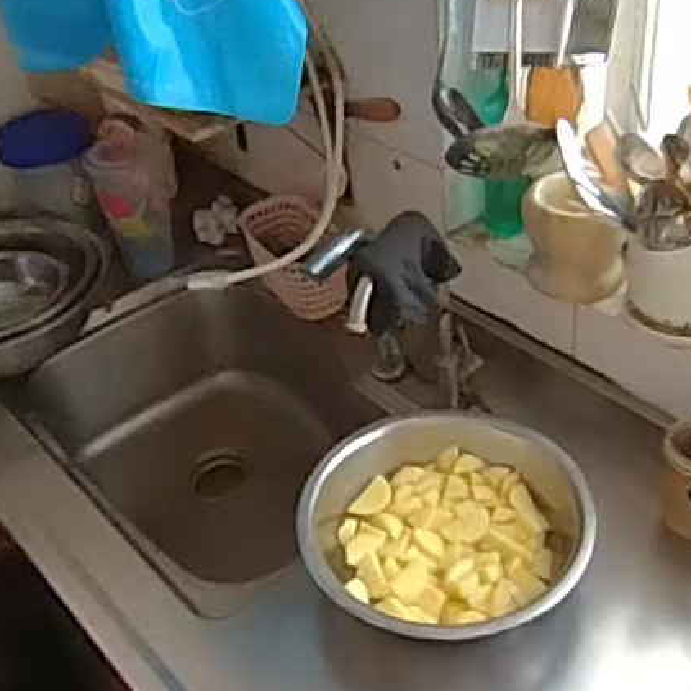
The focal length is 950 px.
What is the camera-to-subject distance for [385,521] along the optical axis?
917mm

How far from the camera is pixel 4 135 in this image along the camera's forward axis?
1297mm

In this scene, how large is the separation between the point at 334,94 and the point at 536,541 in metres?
0.575

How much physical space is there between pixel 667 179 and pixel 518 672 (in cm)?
47.8

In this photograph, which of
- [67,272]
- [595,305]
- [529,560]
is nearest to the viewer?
[529,560]

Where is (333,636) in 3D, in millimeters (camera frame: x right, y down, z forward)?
(-10, 278, 936)

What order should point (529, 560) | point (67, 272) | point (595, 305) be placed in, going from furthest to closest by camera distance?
point (67, 272), point (595, 305), point (529, 560)

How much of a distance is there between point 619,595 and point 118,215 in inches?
31.23

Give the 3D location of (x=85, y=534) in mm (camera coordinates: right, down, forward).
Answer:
(-285, 208, 1096)

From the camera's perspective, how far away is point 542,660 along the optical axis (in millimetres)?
870

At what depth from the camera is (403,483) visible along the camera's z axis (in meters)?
0.947

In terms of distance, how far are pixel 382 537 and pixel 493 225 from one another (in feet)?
1.369

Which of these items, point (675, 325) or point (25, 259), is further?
point (25, 259)

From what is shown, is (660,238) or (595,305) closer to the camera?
(660,238)

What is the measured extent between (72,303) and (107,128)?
258 millimetres

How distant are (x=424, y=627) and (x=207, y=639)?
42.2 centimetres

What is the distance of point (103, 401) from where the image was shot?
1400 millimetres

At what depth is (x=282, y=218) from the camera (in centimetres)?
126.2

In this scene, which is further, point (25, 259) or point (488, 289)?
point (25, 259)

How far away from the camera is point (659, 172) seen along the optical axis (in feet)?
2.777

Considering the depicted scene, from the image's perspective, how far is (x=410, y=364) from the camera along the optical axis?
112.4 centimetres

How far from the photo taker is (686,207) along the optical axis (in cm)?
86.5

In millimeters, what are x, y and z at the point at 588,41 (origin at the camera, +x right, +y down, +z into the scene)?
(241, -301, 901)
